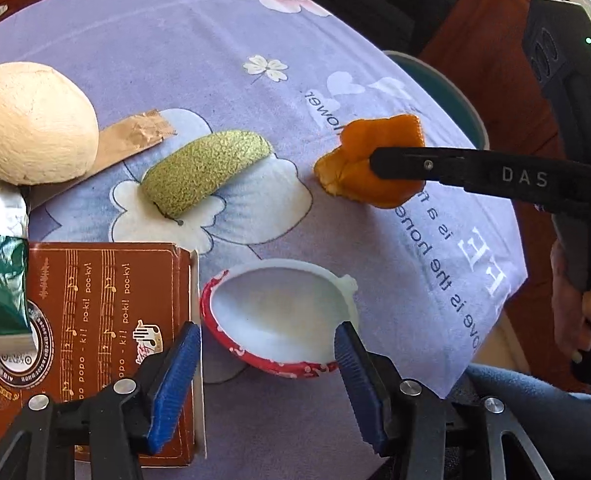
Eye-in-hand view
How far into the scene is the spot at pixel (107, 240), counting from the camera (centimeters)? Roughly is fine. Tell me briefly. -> Depth: 14cm.
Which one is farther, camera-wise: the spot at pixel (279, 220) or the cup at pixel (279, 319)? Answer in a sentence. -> The spot at pixel (279, 220), it's more distant.
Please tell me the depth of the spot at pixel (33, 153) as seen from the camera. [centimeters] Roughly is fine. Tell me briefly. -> Estimated at 9cm.
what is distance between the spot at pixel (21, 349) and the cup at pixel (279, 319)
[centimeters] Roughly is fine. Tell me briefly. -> About 12cm, straight-line.
